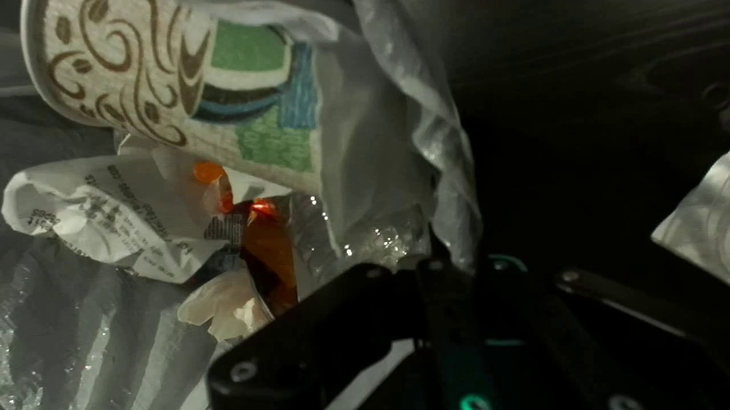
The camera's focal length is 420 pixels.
**Question:** the depth at the patterned paper cup at (171,68), in centimeters? No need to be exact.
**Answer:** 13 cm.

**Question:** the depth at the surface at (138,105), in centimeters? No need to be exact.
**Answer:** 15 cm.

**Question:** the depth at the surface at (140,110), in centimeters? No need to be exact.
**Answer:** 15 cm.

**Question:** the depth at the surface at (452,153), in centimeters? No need to be exact.
**Answer:** 11 cm.

**Question:** the depth at the surface at (575,63), in centimeters? No need to be exact.
**Answer:** 45 cm.

**Question:** the depth at the surface at (621,69), in centimeters? No need to be exact.
**Answer:** 44 cm.

**Question:** Please tell me the depth of the surface at (649,115) as seen from the camera. In centimeters, please. No need to be exact.
**Answer:** 44 cm.

